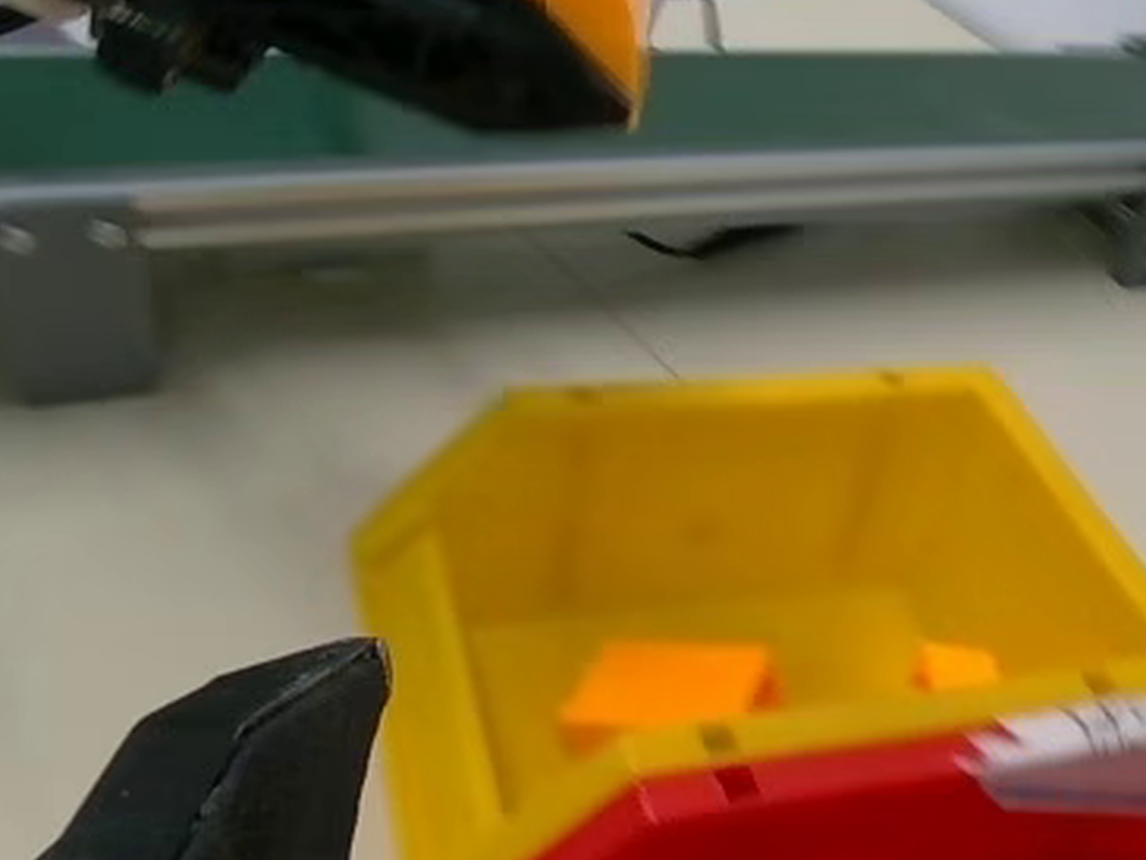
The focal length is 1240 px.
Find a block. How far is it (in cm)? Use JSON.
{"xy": [645, 685], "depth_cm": 31.3}
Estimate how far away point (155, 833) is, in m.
0.067
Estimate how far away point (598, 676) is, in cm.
31.7
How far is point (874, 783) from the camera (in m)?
0.232
